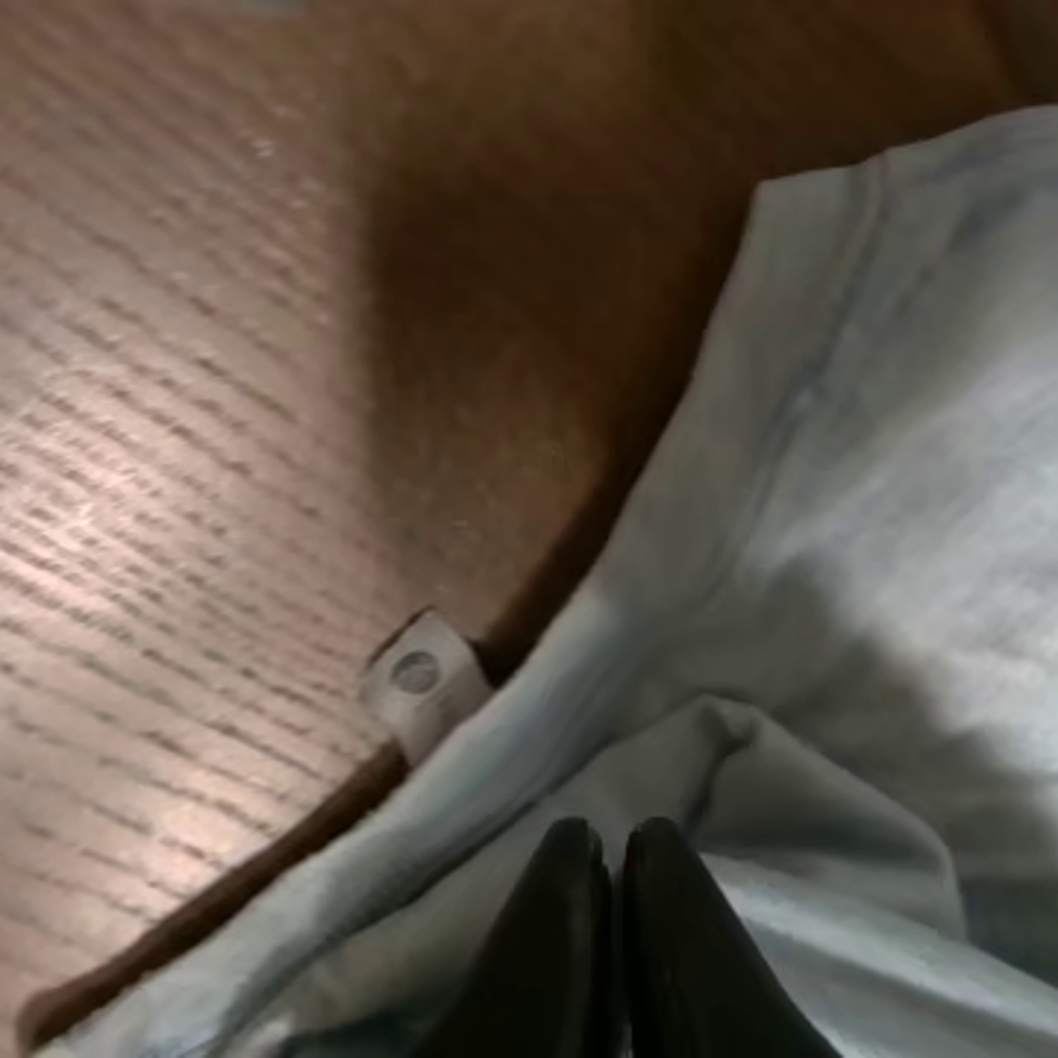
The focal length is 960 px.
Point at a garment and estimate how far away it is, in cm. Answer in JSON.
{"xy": [1041, 642], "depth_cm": 14.3}
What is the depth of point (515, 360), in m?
0.117
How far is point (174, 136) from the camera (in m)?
0.101
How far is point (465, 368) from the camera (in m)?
0.116
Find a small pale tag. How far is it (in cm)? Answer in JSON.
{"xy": [421, 686], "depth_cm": 13.0}
